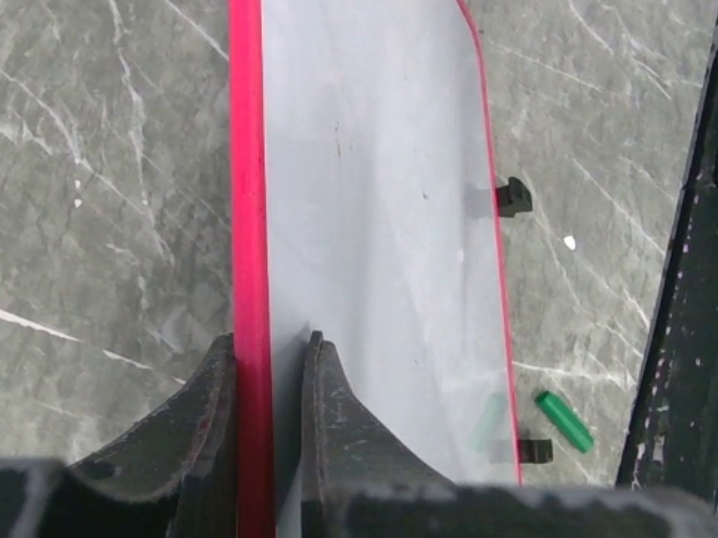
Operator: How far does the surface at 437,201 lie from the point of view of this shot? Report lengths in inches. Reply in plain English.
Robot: Relative to the camera, the surface at 437,201 sits at a depth of 10.5 inches.
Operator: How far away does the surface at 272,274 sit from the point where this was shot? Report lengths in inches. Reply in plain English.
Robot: Relative to the camera, the surface at 272,274 sits at a depth of 5.2 inches.
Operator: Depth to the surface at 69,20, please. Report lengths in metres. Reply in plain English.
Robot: From where the picture was taken, the surface at 69,20 is about 0.355 metres away.
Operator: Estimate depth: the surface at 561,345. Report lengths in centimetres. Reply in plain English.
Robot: The depth of the surface at 561,345 is 41.4 centimetres.
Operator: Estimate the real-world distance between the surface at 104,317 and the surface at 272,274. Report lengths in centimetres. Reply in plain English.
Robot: Taking depth into account, the surface at 104,317 and the surface at 272,274 are 23.2 centimetres apart.
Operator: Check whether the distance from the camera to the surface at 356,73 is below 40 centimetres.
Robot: yes
